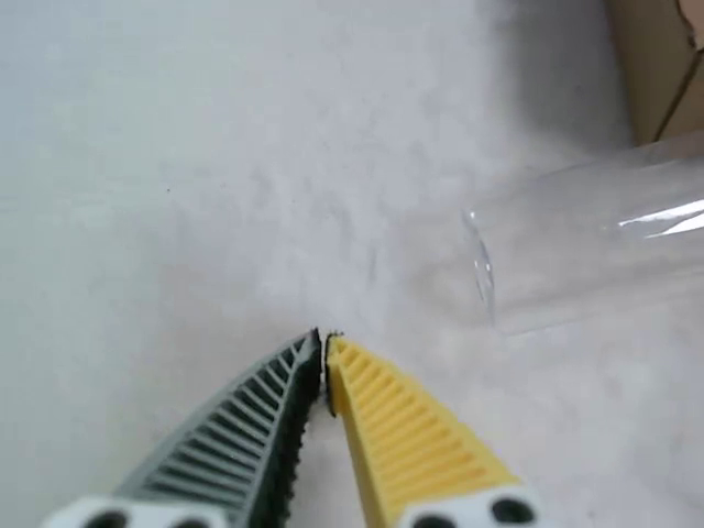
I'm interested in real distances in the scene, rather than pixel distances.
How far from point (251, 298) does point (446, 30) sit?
0.128 m

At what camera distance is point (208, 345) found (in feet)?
0.605

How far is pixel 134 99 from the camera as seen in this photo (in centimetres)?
23.6

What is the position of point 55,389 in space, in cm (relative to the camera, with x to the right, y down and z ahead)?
(-12.0, 5.0, 20.1)

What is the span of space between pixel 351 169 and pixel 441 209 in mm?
39

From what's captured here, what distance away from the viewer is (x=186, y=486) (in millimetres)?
81

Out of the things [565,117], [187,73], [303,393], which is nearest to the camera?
[303,393]

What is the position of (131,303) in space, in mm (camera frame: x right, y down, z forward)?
(-90, 14, 201)

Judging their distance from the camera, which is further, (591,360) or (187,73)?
(187,73)

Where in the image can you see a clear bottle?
(583, 253)

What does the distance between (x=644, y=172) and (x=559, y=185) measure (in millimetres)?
24

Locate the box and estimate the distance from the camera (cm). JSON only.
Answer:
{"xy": [660, 56], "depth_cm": 13.6}

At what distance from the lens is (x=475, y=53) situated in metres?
0.186

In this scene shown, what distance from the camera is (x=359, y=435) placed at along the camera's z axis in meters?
0.099

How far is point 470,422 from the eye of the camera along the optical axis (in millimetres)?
149

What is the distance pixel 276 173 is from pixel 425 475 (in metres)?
0.140

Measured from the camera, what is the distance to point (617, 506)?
0.131 meters

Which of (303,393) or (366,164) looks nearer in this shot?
(303,393)

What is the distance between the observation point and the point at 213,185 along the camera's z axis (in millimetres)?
206
